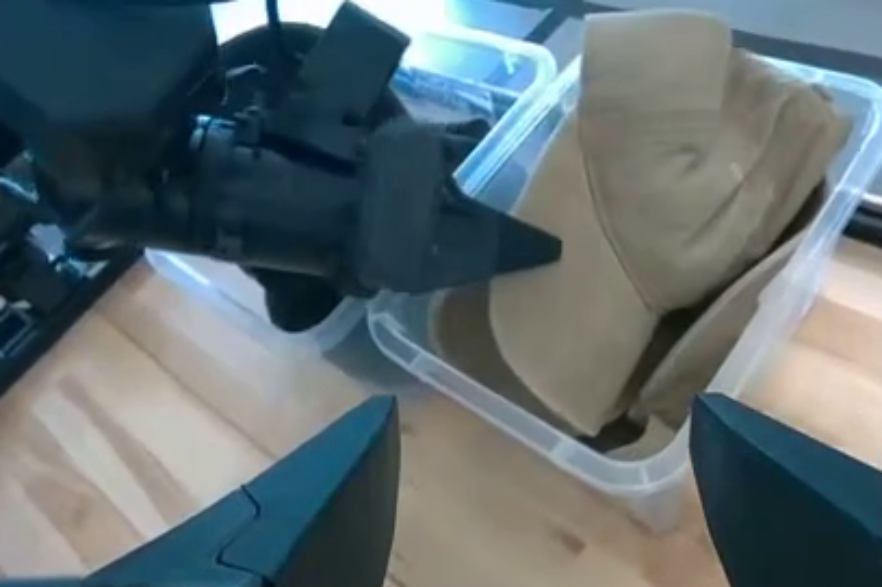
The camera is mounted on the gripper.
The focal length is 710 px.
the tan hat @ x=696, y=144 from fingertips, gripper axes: Right by 8.1cm / up by 1.7cm / forward by 23.3cm
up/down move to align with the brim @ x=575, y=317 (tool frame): Down by 6.7cm
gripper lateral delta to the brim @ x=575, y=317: Right by 2.9cm
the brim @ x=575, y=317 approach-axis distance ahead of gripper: 23.2cm
